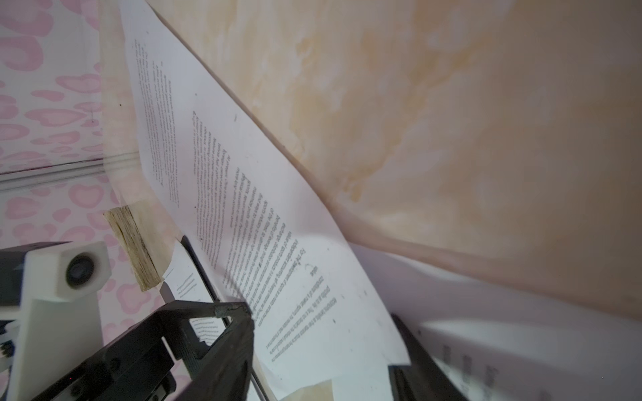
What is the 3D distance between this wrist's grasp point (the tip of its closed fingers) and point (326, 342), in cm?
4.5

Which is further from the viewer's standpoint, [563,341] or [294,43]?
[294,43]

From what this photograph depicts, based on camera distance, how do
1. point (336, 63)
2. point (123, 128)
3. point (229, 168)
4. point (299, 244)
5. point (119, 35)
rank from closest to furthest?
point (336, 63)
point (299, 244)
point (229, 168)
point (119, 35)
point (123, 128)

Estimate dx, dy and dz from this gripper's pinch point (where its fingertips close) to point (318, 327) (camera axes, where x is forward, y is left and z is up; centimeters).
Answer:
(3.7, -0.1, -1.9)

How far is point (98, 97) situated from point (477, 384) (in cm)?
60.9

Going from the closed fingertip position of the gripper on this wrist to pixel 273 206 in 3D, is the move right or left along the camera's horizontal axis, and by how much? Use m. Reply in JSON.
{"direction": "left", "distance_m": 0.025}

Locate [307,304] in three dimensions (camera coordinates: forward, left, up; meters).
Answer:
(0.133, 0.007, -0.057)

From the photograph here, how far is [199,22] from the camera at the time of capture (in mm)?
120

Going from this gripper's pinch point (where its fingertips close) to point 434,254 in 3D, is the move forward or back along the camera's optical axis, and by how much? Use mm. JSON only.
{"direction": "back", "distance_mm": 22}

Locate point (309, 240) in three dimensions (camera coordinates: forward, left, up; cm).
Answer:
(11.3, 0.5, -1.8)

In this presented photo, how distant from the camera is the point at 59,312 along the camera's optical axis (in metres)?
0.143

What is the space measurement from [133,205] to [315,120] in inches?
21.58

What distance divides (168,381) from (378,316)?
8.08 inches

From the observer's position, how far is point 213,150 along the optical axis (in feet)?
0.498

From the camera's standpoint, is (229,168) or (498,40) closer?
(498,40)

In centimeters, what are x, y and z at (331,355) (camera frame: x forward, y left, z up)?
(13.1, -0.7, -8.4)

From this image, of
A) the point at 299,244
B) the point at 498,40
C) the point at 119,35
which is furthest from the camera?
the point at 119,35

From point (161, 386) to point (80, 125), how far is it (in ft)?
1.802

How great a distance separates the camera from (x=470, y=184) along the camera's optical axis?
61 millimetres

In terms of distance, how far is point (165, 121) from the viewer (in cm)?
19.5

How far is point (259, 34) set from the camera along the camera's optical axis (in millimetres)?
94

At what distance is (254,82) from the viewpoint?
10.5 cm

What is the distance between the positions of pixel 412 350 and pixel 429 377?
0.40 inches

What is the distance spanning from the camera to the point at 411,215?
2.91 inches

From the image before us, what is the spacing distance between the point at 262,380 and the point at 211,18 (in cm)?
29.5

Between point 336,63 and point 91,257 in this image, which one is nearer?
point 336,63

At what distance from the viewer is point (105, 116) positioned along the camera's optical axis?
0.374m
